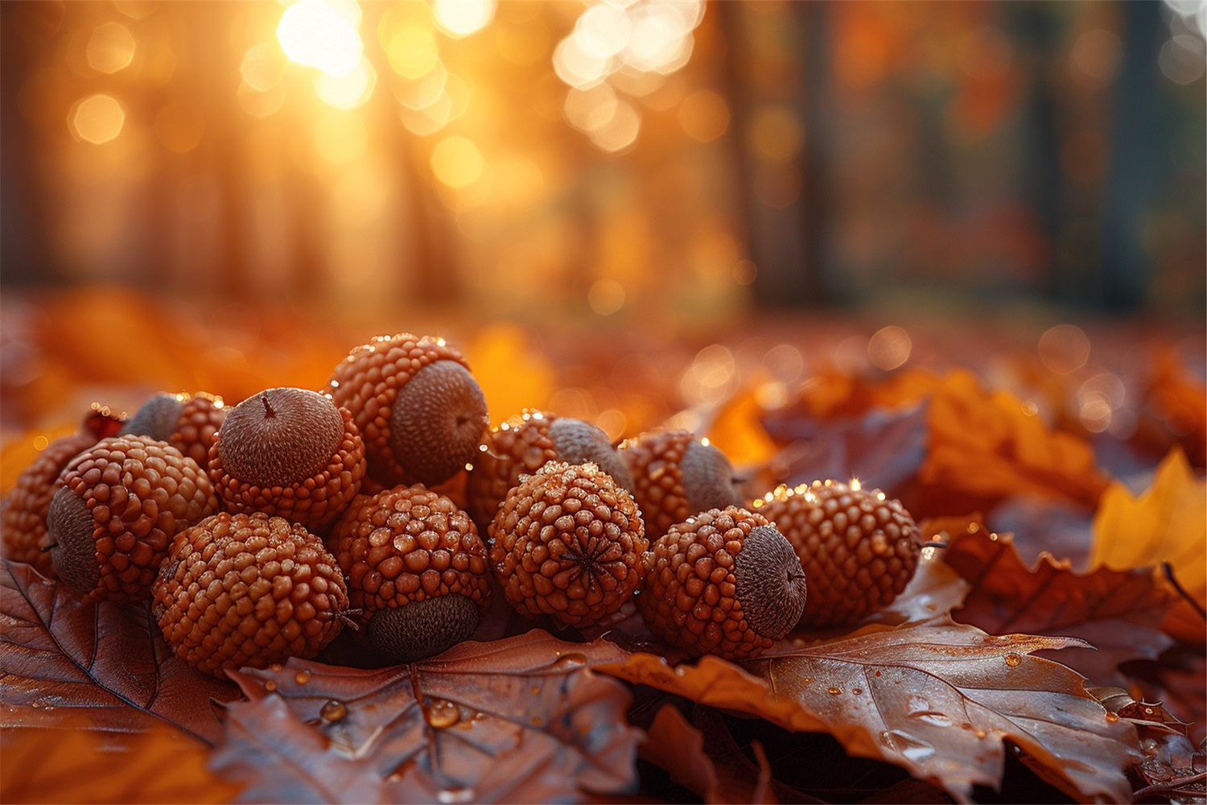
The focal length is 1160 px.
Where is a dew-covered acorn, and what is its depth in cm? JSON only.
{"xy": [412, 571], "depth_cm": 14.0}
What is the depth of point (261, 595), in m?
0.13
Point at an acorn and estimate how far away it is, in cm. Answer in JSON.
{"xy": [248, 594], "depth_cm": 13.4}
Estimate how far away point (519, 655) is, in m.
0.14
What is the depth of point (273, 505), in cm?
14.3
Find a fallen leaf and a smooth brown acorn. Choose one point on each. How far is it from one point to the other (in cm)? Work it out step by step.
Fallen leaf: at (1064, 604), depth ≈ 17.3 cm
Smooth brown acorn: at (123, 514), depth ≈ 14.1 cm
Difference in the image plane ≈ 12.8 cm
Depth difference = 17.3 − 14.1 = 3.2 cm
Straight-line distance = √(difference in the image plane² + depth difference²) = √(12.8² + 3.2²) = 13.2 cm
